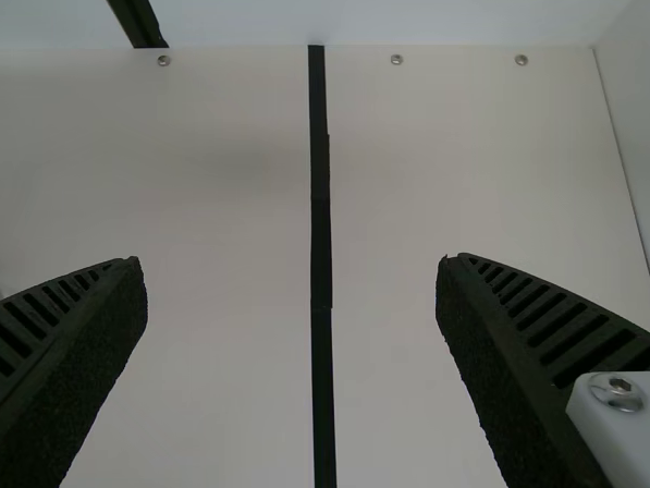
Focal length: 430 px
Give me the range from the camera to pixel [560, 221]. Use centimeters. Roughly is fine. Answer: Depth: 42 centimeters.
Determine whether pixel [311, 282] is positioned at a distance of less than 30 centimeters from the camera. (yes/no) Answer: no
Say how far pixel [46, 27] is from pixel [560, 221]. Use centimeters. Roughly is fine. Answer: Somewhere around 56 centimeters.
